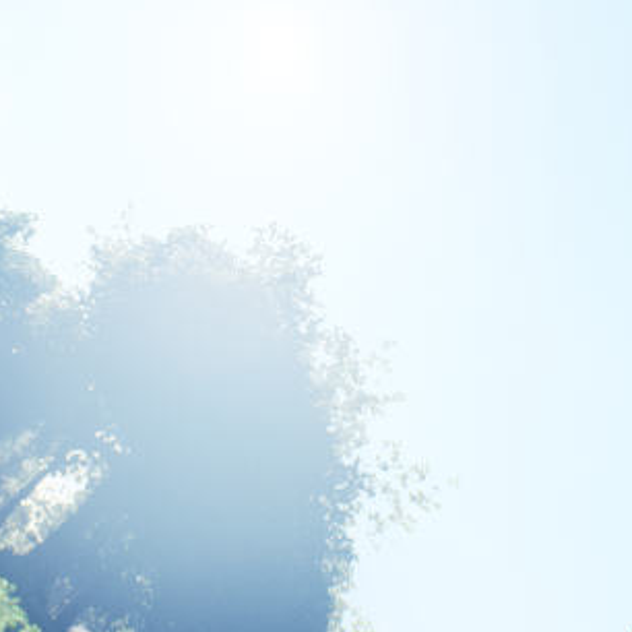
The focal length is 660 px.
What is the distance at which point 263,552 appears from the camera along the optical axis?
49.2m

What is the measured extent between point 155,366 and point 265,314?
836 centimetres

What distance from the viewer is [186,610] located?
180 ft

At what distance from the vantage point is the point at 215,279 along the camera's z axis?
41.6 meters

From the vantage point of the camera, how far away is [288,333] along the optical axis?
147ft

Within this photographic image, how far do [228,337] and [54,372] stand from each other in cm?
1374

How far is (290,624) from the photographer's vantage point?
178 ft

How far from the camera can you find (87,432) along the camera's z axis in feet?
150

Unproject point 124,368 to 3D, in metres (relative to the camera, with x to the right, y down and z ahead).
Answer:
(-15.23, 3.89, 50.16)

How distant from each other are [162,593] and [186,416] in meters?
21.1

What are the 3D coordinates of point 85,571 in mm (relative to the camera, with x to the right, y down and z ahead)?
(-20815, 22176, 58053)

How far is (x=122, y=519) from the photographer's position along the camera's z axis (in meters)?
58.5

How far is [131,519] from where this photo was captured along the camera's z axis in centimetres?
5664

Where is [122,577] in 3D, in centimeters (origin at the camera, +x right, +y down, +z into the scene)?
(-1673, 2160, 5574)

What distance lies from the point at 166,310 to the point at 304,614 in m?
25.3

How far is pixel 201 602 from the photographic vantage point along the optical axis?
2167 inches

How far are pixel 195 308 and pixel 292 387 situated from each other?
9.17 meters
